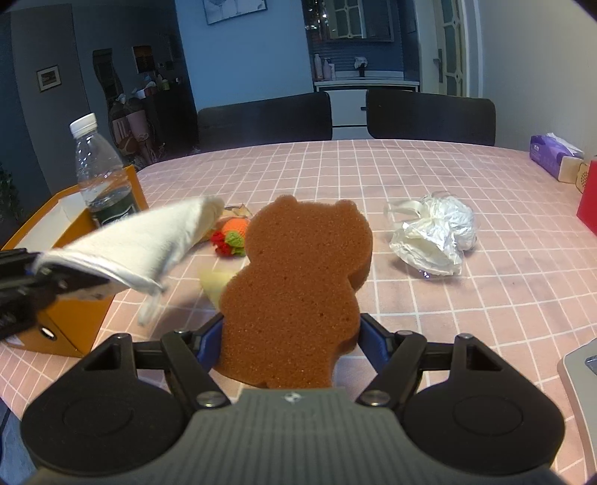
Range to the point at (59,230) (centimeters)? About 41.4 cm from the camera.
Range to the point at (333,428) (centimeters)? About 4.6 cm from the camera.
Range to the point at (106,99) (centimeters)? About 205.7 cm from the camera.
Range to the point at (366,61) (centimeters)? About 190.6 cm from the camera.
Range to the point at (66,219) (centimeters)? About 43.4 cm from the camera.
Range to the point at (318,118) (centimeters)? About 72.1 cm from the camera.
